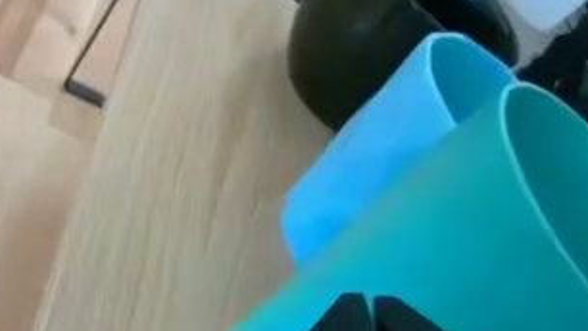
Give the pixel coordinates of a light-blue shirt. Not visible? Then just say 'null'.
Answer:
null
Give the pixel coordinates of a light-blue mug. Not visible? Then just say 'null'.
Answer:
(379, 149)
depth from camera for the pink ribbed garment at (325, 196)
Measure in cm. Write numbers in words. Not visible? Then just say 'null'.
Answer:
null
